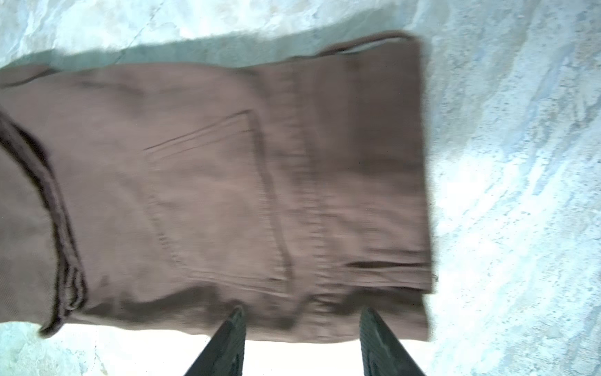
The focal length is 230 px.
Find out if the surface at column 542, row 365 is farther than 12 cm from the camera yep
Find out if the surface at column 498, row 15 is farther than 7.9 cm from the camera yep
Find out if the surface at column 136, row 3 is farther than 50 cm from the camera nope
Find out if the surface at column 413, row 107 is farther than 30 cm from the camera nope
